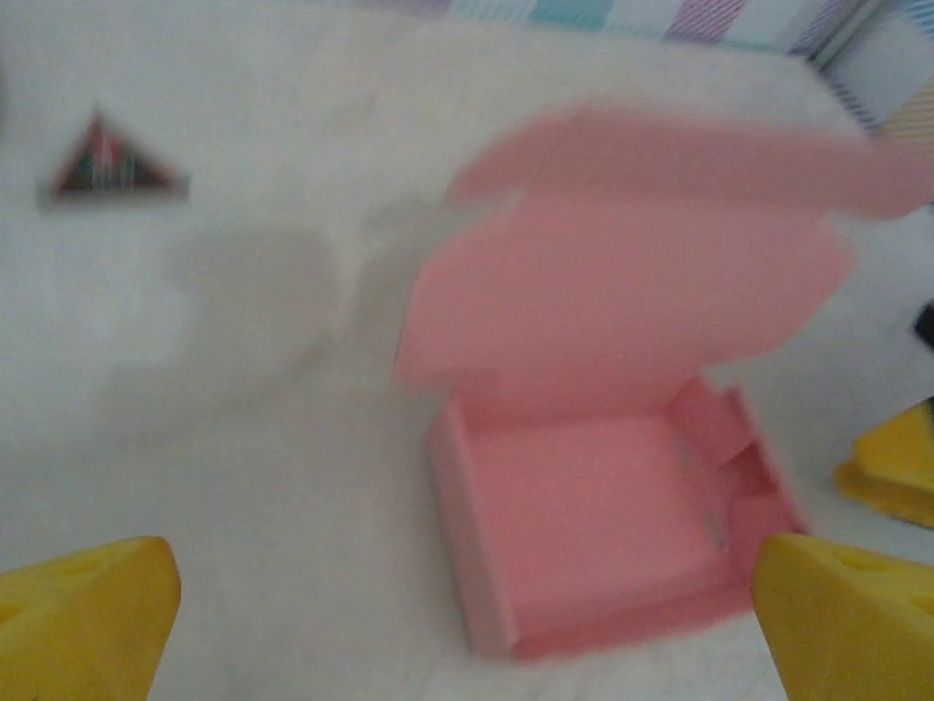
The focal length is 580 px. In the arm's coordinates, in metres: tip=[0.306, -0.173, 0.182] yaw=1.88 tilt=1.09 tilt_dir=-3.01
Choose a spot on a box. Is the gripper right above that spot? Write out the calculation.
Box: at (599, 517)
Spot straight below the gripper: (324, 670)
Gap right in the picture ≈ 0.129 m
Gap up in the picture ≈ 0.072 m
Picture right, in the arm's axes = (cos(yaw), sin(yaw)) = (cos(1.88), sin(1.88)) = (-0.304, 0.953)
Picture up, in the arm's axes = (-sin(yaw), cos(yaw)) = (-0.953, -0.304)
Move = gap right × picture right + gap up × picture up = 0.129 × (-0.304, 0.953) + 0.072 × (-0.953, -0.304) = (-0.108, 0.101) m
New position = tip + move = (0.306, -0.173) + (-0.108, 0.101) = (0.198, -0.072) m
Distance to move = √((-0.108)² + 0.101²) = 0.148 m
Lined up (within 0.02 m)? 0.148 ≥ 0.02, so no
